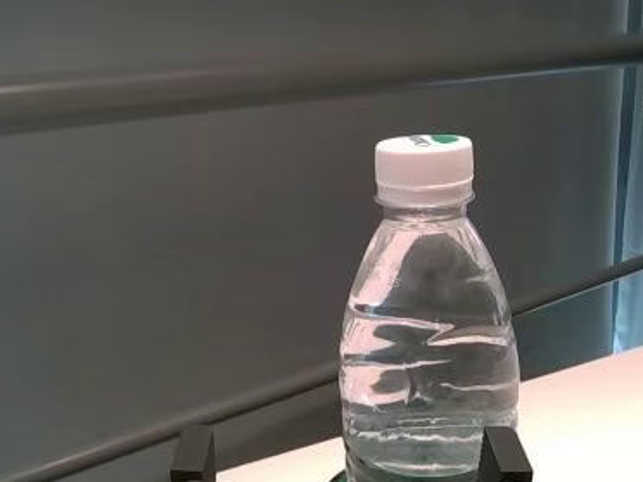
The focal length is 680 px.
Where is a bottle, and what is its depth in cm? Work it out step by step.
Pixel: (427, 332)
Edges: (342, 357), (518, 364)
Size in the image = sqrt((518 - 342)^2 + (364 - 357)^2) = 176 px
True size: about 6.0 cm
Depth = focal length * true size / size in the image = 680 * 6.0 / 176 = 23.2 cm
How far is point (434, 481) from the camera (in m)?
0.23
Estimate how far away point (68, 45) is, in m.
0.76
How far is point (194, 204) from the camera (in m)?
0.89
